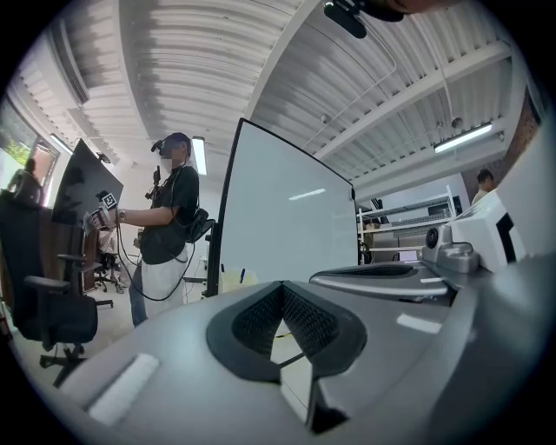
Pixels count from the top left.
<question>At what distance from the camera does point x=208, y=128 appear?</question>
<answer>about 1.78 m</answer>
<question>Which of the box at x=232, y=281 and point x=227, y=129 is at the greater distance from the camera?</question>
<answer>point x=227, y=129</answer>
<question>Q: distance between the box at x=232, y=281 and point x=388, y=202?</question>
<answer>about 6.98 m</answer>
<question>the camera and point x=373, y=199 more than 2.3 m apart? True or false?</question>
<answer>true</answer>
